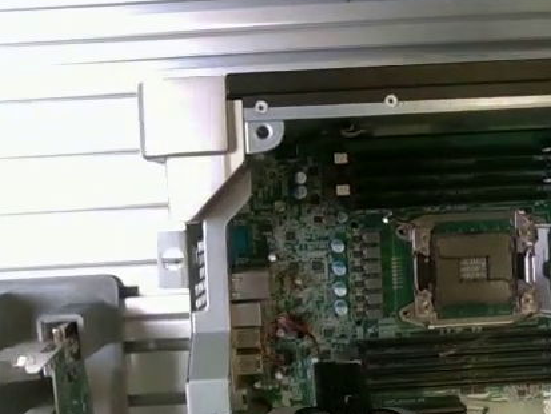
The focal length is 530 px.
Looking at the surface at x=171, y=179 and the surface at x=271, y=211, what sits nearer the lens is the surface at x=171, y=179.
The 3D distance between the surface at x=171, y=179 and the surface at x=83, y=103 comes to 204 mm.
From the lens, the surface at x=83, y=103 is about 379 mm away.
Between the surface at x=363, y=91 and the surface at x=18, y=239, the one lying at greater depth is the surface at x=18, y=239.
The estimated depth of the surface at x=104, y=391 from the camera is 378 mm.
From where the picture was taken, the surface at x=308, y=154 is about 354 mm away.
